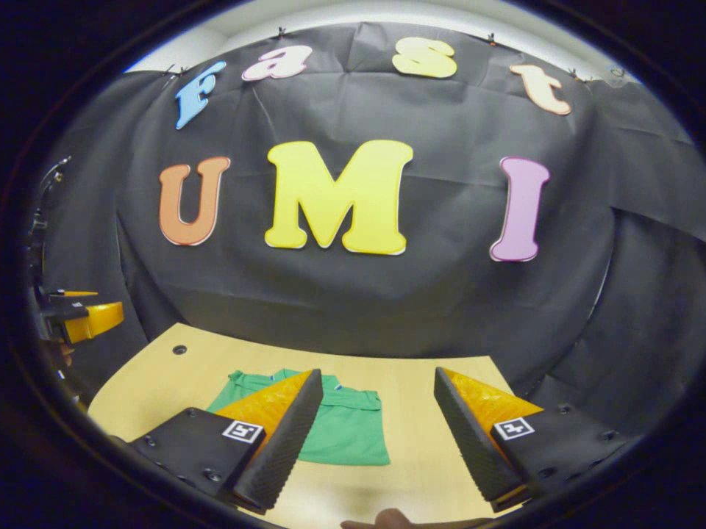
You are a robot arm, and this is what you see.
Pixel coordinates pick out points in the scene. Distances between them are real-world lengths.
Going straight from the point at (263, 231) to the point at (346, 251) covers 235 mm.
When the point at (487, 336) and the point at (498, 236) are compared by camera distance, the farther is the point at (487, 336).
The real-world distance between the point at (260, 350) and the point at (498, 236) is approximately 787 mm.
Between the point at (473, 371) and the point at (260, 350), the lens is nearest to the point at (473, 371).
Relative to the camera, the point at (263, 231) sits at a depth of 600 mm.
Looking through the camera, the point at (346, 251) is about 583 mm away.
